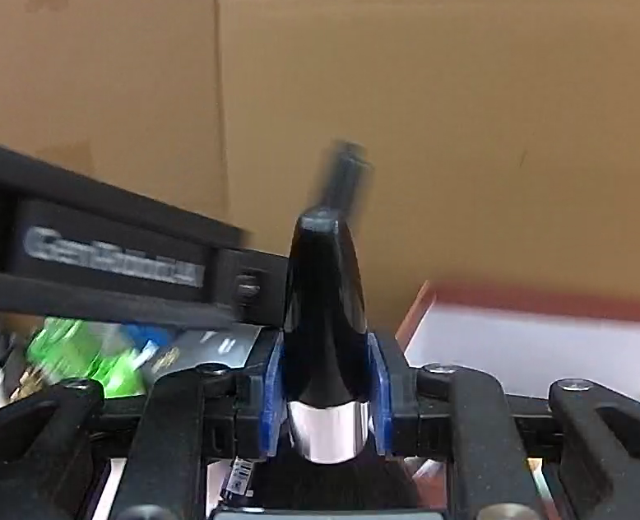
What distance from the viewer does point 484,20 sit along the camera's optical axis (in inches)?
12.72

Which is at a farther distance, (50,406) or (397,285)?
(397,285)

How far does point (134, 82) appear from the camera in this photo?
43.3 centimetres

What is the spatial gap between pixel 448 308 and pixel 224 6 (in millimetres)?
248

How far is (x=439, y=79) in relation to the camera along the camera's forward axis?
0.345m

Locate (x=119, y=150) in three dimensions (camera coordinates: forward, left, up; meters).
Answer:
(0.458, 0.158, 0.084)

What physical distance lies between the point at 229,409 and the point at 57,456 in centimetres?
3.1

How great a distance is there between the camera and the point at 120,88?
440mm

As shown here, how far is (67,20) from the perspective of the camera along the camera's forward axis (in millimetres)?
438

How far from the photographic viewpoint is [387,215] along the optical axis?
38.6 cm

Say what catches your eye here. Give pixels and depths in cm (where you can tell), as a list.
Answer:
- red box (625,308): 34.2 cm
- pen (345,175)
- makeup brush (325,320): 11.5 cm

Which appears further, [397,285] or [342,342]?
[397,285]

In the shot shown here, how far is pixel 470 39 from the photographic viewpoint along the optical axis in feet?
1.081

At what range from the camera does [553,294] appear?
1.179 feet

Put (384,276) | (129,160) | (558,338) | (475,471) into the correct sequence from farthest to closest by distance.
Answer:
(129,160), (384,276), (558,338), (475,471)

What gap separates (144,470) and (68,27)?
46.4 cm

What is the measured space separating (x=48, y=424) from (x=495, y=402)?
2.55 inches

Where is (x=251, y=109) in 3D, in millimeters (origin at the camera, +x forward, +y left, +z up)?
(401, 46, 100)
